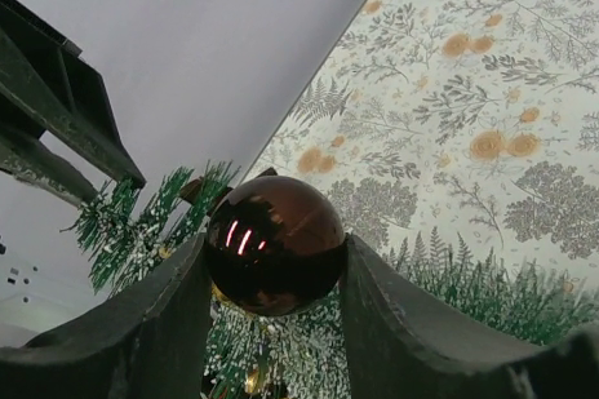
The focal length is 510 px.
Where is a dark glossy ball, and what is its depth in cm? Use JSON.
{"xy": [275, 240], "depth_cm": 11.9}
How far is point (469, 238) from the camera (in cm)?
53.8
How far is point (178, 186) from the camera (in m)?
0.209
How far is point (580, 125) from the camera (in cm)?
51.3
